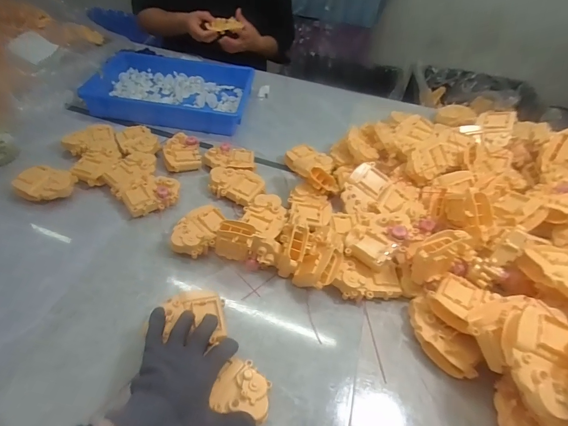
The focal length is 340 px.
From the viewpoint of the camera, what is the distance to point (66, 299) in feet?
1.41

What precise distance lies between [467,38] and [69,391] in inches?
101.49

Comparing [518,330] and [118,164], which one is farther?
[118,164]

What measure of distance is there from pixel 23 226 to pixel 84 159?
0.522 feet

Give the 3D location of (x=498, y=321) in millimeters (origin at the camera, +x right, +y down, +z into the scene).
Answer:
(236, 121, 401)

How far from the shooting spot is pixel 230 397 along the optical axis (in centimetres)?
35.9

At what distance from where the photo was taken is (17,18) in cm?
89.7

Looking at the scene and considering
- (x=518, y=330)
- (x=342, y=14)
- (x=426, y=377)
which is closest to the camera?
(x=518, y=330)

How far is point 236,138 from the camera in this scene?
749 mm

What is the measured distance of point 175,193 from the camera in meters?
0.57

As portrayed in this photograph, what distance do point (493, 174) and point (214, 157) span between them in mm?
485

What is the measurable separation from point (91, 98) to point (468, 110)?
0.91m

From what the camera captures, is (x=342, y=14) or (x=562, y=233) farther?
(x=342, y=14)

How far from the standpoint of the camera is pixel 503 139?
0.75 metres

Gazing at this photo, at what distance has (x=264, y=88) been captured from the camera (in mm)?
912

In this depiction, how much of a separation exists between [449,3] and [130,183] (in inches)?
90.09

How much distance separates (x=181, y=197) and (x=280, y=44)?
80.6 cm

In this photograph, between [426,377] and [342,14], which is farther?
[342,14]

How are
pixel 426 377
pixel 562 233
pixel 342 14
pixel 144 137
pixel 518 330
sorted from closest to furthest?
1. pixel 518 330
2. pixel 426 377
3. pixel 562 233
4. pixel 144 137
5. pixel 342 14

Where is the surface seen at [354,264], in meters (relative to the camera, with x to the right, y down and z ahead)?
(0.102, 0.075, 0.508)

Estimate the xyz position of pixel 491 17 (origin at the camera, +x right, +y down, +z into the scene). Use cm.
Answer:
(121.7, -116.2, 212.5)

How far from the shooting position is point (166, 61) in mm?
899

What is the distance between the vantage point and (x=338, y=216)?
0.57 m
